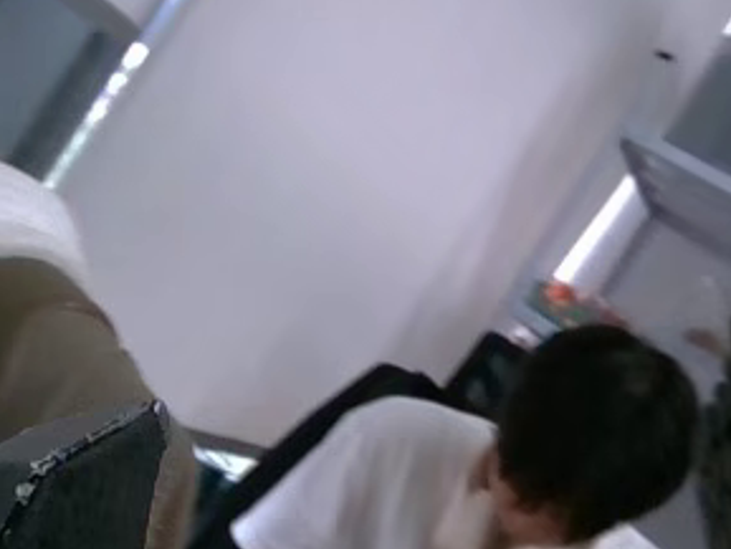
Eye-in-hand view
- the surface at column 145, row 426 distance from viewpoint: 9.7 cm
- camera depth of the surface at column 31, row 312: 18.3 cm
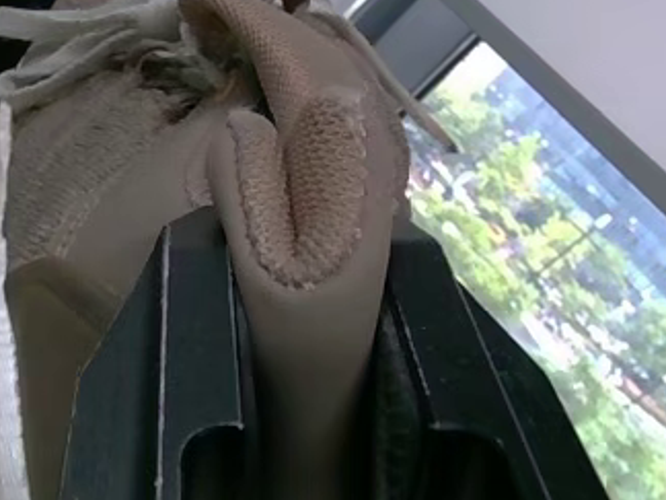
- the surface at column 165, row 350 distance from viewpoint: 6.3 cm
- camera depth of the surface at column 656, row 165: 86.1 cm
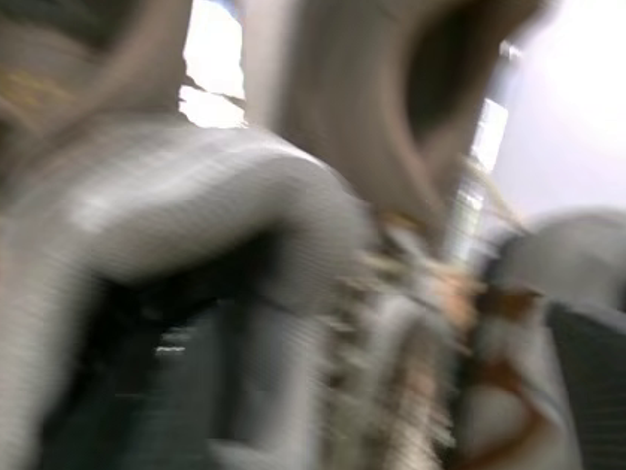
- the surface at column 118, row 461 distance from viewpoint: 6.1 cm
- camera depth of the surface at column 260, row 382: 9.8 cm
